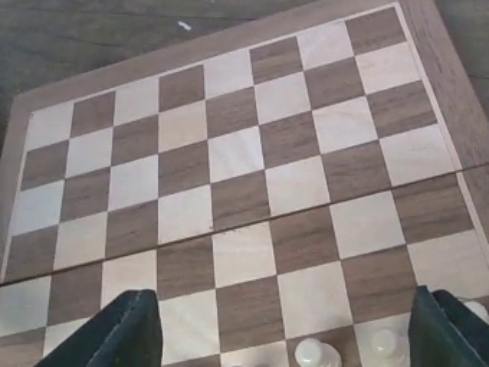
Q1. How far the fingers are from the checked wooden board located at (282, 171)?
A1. Roughly 19.8 cm.

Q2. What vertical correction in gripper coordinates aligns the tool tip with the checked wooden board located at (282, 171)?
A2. Down: 7.6 cm.

